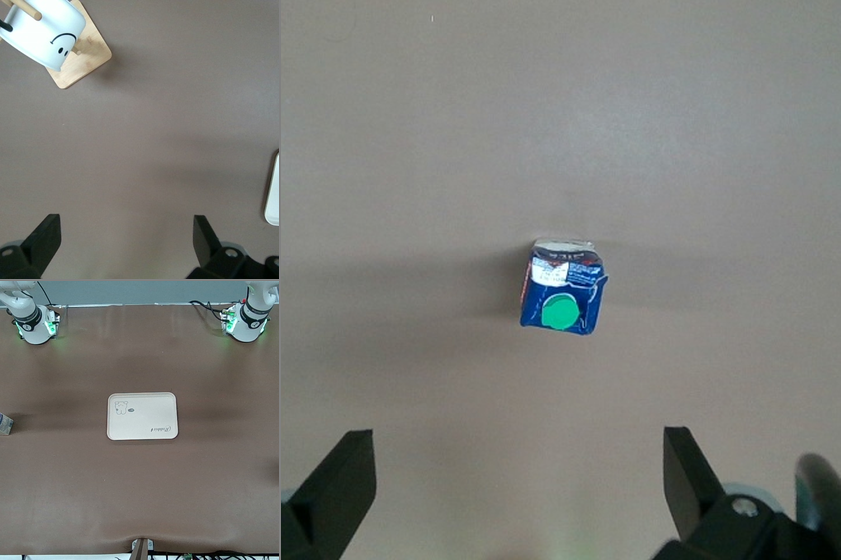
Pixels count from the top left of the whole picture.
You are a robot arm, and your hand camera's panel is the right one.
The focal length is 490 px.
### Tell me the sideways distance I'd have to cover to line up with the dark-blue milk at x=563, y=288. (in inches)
0.9 in right

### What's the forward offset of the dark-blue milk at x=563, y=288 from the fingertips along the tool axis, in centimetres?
about 27.2 cm

